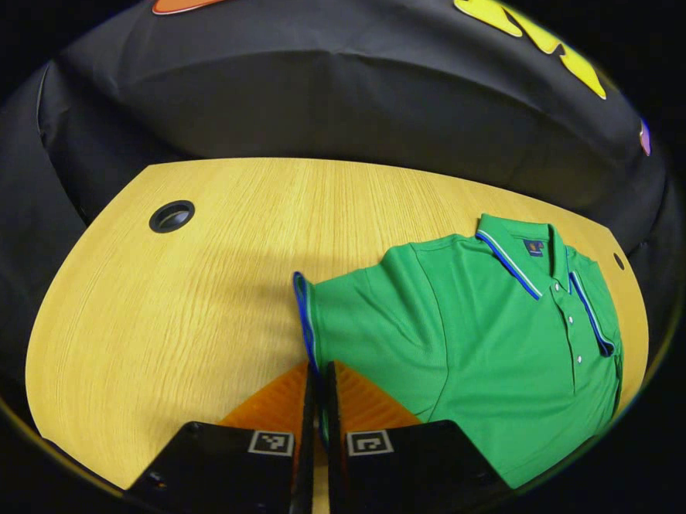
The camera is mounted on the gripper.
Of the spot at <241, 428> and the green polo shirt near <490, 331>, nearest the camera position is the spot at <241, 428>.
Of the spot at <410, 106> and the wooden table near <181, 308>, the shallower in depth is the wooden table near <181, 308>.
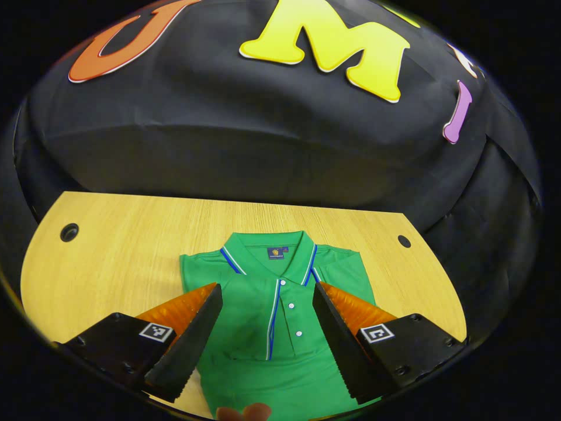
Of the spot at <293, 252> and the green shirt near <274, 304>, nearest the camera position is the green shirt near <274, 304>.
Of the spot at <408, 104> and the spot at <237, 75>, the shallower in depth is the spot at <237, 75>.
